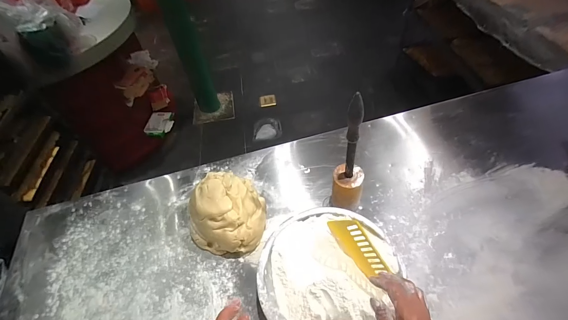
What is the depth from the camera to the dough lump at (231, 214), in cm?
69.4
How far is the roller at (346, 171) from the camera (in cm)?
62.5
